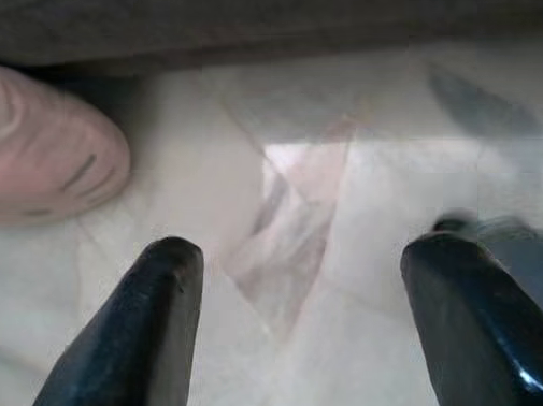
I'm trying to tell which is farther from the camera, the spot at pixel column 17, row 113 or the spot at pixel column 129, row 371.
The spot at pixel column 17, row 113 is more distant.
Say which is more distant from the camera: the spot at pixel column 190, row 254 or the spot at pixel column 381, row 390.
The spot at pixel column 381, row 390, it's more distant.
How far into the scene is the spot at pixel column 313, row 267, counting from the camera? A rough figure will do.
Around 64 centimeters.
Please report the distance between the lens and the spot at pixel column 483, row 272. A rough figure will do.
It's about 8 centimeters away.
